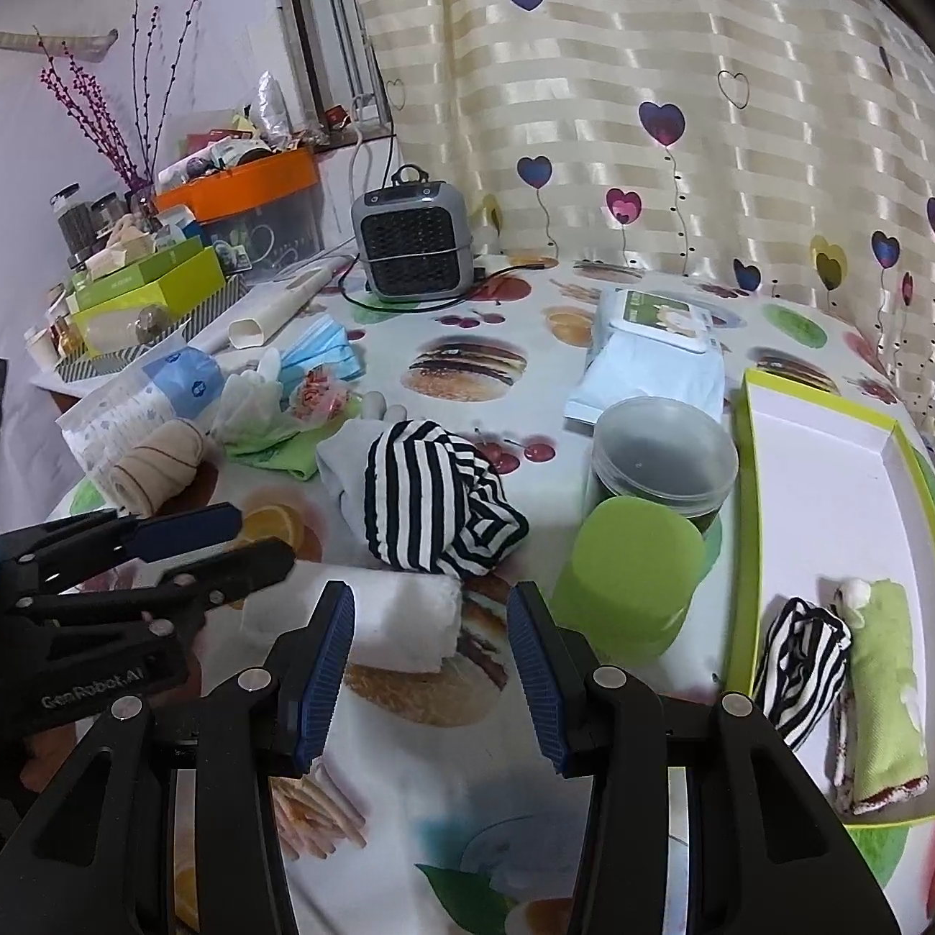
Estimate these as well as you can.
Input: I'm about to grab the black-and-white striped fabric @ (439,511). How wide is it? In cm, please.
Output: 7.6 cm
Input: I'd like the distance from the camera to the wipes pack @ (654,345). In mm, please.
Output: 221 mm
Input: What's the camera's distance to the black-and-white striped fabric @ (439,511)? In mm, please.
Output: 199 mm
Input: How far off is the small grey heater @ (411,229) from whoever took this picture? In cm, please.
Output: 39.0 cm
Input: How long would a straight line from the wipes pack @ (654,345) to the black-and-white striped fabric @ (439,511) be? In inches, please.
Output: 6.1 in
